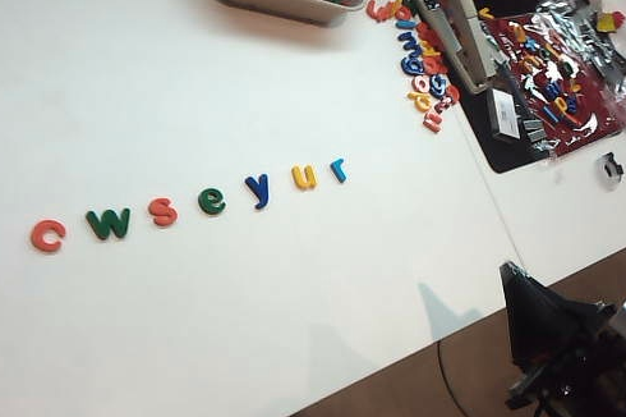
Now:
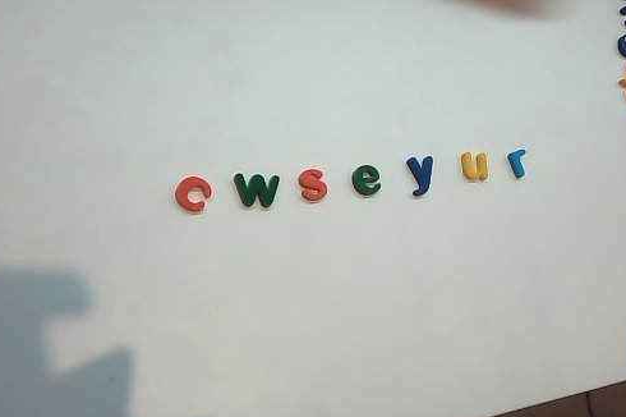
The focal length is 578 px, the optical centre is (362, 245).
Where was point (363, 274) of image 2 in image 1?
[223, 283]
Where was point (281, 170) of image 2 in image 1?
[130, 203]
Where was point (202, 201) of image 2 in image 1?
[58, 241]
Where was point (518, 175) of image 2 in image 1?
[341, 180]
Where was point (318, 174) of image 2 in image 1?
[166, 202]
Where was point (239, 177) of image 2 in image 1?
[91, 214]
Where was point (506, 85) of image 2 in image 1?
[317, 107]
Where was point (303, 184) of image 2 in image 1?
[153, 213]
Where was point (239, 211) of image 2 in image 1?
[96, 245]
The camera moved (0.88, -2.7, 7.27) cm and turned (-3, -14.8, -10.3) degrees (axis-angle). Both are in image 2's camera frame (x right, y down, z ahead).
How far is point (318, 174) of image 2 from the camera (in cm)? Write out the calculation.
Same point in image 1: (166, 202)
Lens distortion: small
Without the rotation = (166, 202) rotated by (3, 14.8, 10.3) degrees = (334, 154)
Shift in y = 154 - 174 = -20 px
Pixels from centre = 154 - 245 = -91 px
Depth = (focal length × move down - pixels from centre × move ahead) / shift = (578 × (-2.7) - (-91) × 7.27) / (-20) = (-1560.6 - (-661.57)) / (-20) = -899.03 / (-20) = 45.0 cm
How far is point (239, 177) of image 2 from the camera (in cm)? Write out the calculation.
Same point in image 1: (91, 214)
Lens distortion: small
Without the rotation = (91, 214) rotated by (3, 14.8, 10.3) degrees = (267, 155)
Shift in x = 267 - 239 = 28 px
Pixels from centre = 267 - 362 = -95 px
Depth = (focal length × move right - pixels from centre × move ahead) / shift = (578 × 0.88 - (-95) × 7.27) / 28 = (508.64 - (-690.65)) / 28 = 1199.29 / 28 = 42.8 cm
